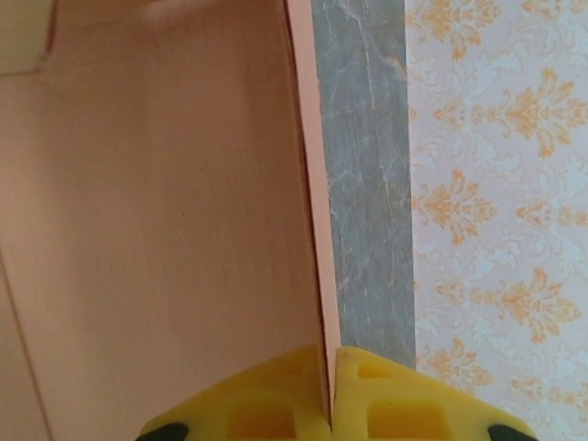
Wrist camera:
Q: Guess how far point (x=386, y=339) is from the lens. In centimeters, please.
A: 37.1 cm
Q: If I drew a straight line from the paper box @ (x=157, y=204) to point (x=229, y=435), how long would it be? In centimeters, please.
A: 6.4 cm
Q: Less than 30 cm between the lens and point (x=71, y=221)?
A: Yes
Q: Of point (x=229, y=435) and the paper box @ (x=157, y=204), which one is farther from the camera?
A: The paper box @ (x=157, y=204)
Q: please estimate depth for point (x=381, y=391)
In centimeters, please.
A: 7.4 cm
